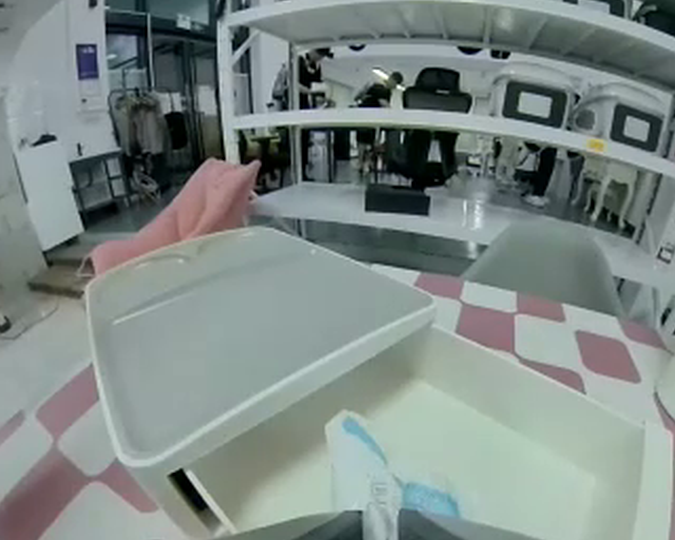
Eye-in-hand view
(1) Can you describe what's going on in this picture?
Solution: A white drawer with a grey-topped casing stands open on a pink-and-white checkered surface, with a blue-and-white item inside it, while white shelves, a pink cloth and a few people appear in the room behind.
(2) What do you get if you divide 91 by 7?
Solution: 91 divided by 7 is 13.
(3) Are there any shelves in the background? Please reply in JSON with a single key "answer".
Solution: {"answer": "yes"}
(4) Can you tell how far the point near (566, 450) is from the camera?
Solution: 14.5 cm.
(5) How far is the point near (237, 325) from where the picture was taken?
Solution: 19.7 cm.
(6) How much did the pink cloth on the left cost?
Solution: I can't tell what the pink cloth cost from a photo.
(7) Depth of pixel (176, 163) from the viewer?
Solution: 485.0 cm.
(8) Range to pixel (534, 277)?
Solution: 66.3 cm.
